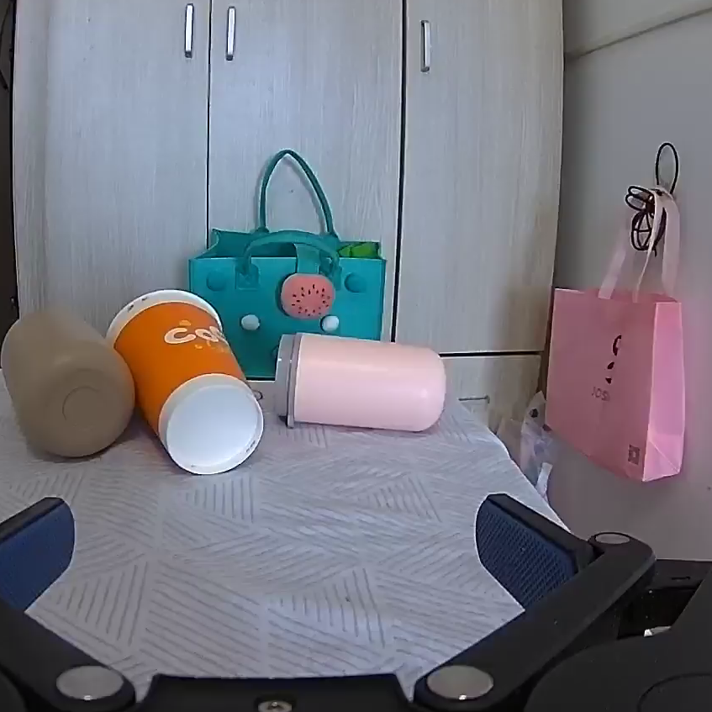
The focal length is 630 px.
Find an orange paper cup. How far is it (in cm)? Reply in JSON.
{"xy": [192, 391], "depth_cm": 34.1}
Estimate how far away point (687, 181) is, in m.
0.749
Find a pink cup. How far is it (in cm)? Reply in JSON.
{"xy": [328, 379], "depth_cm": 41.0}
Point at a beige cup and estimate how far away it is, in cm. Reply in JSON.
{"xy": [71, 387], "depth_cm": 34.7}
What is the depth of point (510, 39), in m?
1.019
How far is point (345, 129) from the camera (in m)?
1.043
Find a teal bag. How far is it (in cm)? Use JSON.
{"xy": [266, 281], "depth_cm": 90.7}
